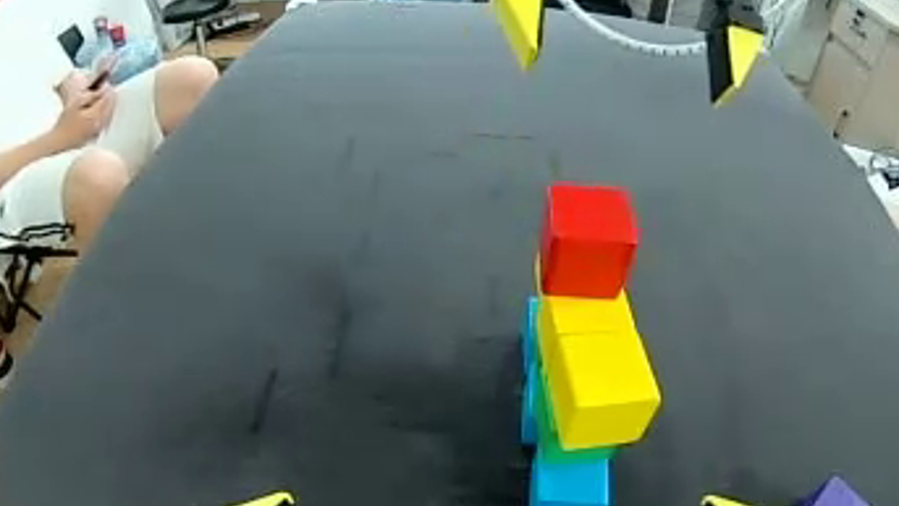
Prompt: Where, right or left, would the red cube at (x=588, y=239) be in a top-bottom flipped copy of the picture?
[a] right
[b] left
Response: a

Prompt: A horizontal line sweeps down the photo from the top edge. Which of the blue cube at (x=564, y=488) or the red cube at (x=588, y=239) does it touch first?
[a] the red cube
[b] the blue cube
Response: a

